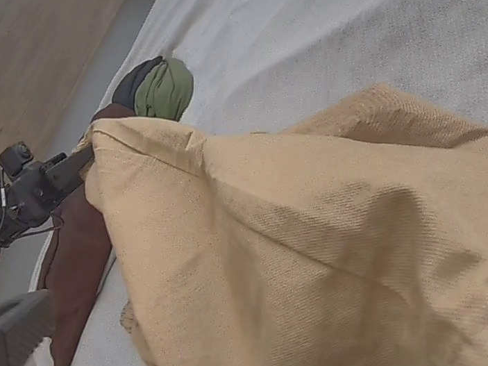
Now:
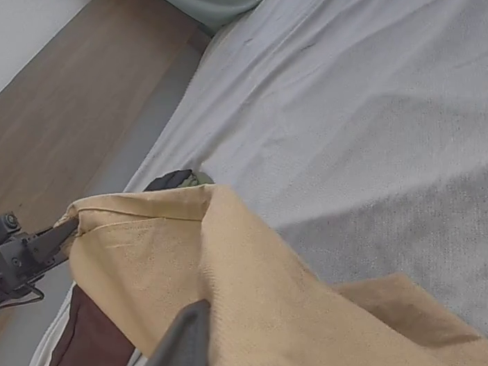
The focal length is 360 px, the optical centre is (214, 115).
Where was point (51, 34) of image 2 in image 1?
out of view
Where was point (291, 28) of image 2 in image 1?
out of view
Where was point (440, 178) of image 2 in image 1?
out of view
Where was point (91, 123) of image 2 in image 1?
[65, 39]
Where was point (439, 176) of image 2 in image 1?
out of view
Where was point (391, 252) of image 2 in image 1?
[367, 70]
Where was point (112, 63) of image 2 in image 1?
out of view
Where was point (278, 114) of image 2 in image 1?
out of view
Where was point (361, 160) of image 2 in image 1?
out of view
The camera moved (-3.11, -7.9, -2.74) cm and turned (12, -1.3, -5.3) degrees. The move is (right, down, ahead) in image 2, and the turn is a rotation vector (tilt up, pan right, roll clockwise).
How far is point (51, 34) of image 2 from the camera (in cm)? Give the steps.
In image 1: out of view, so can't triangulate
Estimated depth ≈ 119.8 cm
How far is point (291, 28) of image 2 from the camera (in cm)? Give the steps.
In image 1: out of view, so can't triangulate
Estimated depth ≈ 77.8 cm
